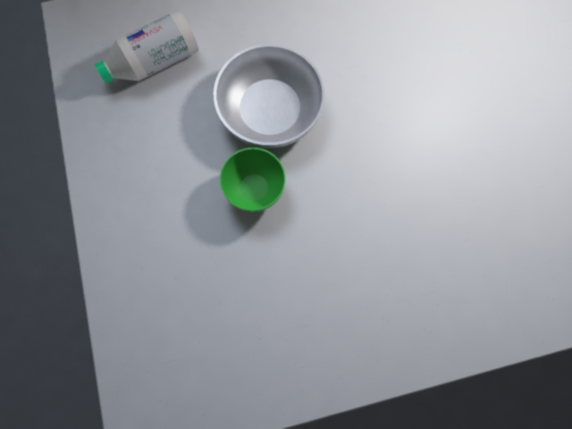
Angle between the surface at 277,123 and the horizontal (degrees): 0
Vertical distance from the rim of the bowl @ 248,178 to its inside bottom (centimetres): 4.0
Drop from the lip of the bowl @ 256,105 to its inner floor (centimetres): 4.0
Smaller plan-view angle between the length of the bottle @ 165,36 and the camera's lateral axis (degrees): 31
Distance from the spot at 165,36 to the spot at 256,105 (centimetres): 15.5
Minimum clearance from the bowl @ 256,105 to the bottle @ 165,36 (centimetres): 5.4
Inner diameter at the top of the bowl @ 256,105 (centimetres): 14.7
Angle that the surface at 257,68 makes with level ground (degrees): 38
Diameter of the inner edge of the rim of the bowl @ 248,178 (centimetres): 8.3
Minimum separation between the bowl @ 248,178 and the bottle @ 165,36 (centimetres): 17.4
